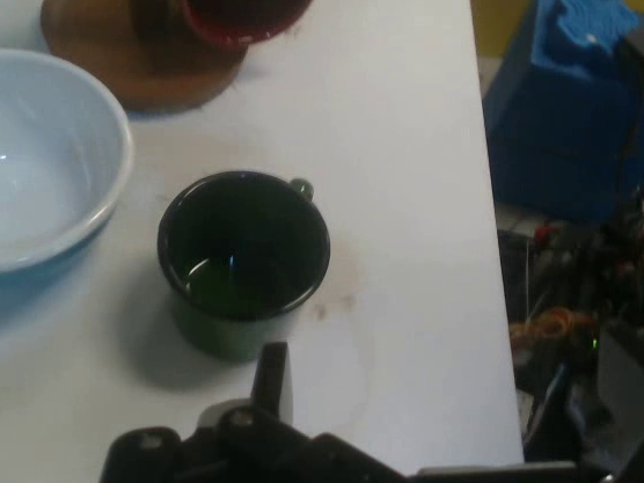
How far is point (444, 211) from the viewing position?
0.50 m

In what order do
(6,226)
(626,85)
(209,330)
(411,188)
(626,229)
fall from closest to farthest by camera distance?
(209,330) < (6,226) < (411,188) < (626,229) < (626,85)

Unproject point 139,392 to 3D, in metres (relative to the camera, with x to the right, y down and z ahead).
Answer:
(-0.102, 0.084, 0.393)

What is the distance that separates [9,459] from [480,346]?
0.28 m

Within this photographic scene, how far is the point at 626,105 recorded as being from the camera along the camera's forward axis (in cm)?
94.6

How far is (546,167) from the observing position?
3.568 feet

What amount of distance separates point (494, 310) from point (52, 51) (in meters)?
0.35

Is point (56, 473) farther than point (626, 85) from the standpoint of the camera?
No

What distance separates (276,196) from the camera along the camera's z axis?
0.40 m

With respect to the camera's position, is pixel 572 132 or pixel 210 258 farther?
pixel 572 132

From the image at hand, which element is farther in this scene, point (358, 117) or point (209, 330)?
point (358, 117)

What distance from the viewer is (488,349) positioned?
449mm

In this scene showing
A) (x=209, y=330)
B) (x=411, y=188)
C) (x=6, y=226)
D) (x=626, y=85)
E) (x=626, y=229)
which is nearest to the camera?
(x=209, y=330)

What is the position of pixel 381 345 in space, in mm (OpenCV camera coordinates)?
(37, 65, 436)

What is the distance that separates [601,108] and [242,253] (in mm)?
699

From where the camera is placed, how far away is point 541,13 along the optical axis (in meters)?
0.99

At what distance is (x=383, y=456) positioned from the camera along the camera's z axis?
403 millimetres

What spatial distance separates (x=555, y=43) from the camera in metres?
0.94

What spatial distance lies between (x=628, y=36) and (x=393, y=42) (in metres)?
0.47

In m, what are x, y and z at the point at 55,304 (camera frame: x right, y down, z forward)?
(-0.155, 0.036, 0.408)

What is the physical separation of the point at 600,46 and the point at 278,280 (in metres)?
0.67

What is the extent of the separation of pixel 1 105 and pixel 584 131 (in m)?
0.81

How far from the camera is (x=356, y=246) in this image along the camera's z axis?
0.47 m
